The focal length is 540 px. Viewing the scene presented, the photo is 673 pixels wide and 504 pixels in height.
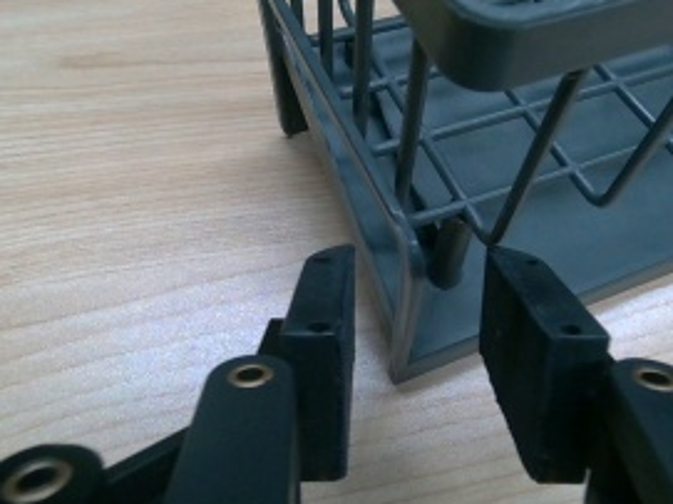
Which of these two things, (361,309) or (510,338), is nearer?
(510,338)

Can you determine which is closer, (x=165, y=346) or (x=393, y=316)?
(x=393, y=316)

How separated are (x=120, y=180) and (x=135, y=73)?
0.157ft

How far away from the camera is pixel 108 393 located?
14.0 centimetres

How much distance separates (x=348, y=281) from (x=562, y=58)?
0.159 ft

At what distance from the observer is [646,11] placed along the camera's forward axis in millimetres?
56

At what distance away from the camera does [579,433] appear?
0.243ft

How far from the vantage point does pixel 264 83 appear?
0.638 feet

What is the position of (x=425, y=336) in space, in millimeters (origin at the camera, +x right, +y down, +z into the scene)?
(21, 20, 125)

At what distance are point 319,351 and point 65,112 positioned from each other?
15.7 cm

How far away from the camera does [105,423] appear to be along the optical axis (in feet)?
0.45

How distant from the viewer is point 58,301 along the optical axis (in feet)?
0.50

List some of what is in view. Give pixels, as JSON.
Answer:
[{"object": "basket", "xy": [587, 150]}]

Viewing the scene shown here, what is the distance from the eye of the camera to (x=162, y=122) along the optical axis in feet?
0.61

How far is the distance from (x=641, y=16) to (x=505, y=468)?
10.8 centimetres

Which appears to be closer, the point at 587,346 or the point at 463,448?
the point at 587,346

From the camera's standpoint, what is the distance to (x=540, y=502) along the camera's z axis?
0.411 feet

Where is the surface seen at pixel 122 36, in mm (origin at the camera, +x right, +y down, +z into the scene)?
(-80, -81, 208)
